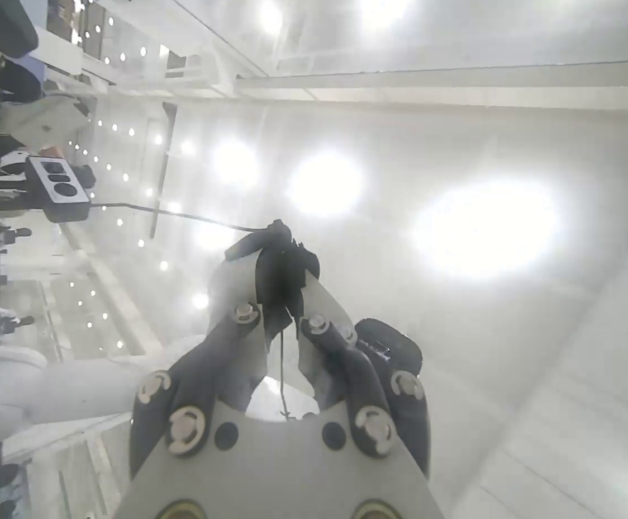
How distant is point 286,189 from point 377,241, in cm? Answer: ~178.3 centimetres.
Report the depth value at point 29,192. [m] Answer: ~0.221 metres.
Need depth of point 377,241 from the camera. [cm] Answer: ~359.5 centimetres.
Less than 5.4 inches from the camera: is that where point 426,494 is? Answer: Yes.
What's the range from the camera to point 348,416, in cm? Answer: ~6.8 centimetres.
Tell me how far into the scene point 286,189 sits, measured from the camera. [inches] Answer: ~167.4 inches.
